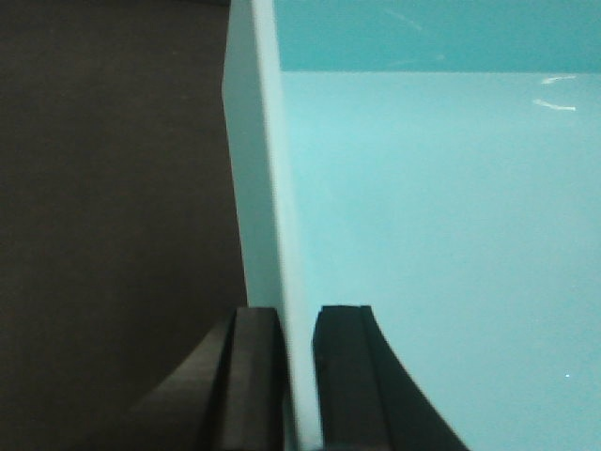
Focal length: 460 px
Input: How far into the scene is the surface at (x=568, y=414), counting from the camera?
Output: The surface at (x=568, y=414) sits about 21.3 centimeters away.
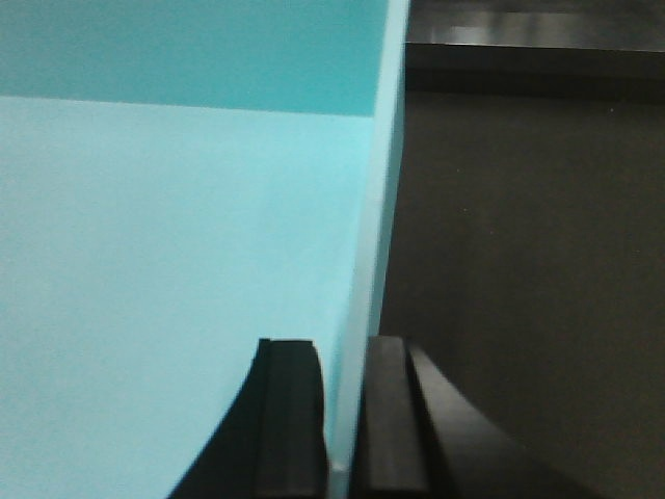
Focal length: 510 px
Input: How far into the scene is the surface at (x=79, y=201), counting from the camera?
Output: The surface at (x=79, y=201) sits about 22.8 centimeters away.
